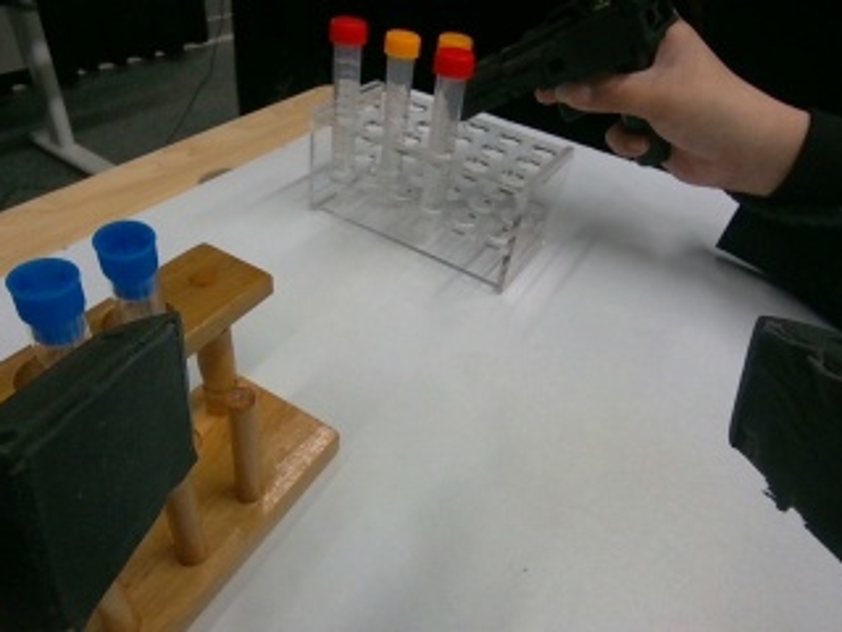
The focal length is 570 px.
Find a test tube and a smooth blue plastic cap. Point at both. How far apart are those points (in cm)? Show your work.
Test tube: at (348, 67), depth ≈ 34.8 cm
Smooth blue plastic cap: at (122, 240), depth ≈ 15.9 cm
Offset across the image ≈ 13.8 cm
Depth offset = 34.8 - 15.9 = 18.9 cm
Distance = sqrt(offset across the image^2 + depth offset^2) = sqrt(13.8^2 + 18.9^2) = 23.4 cm
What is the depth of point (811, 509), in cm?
7.4
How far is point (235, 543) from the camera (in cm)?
20.7
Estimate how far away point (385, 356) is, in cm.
30.8
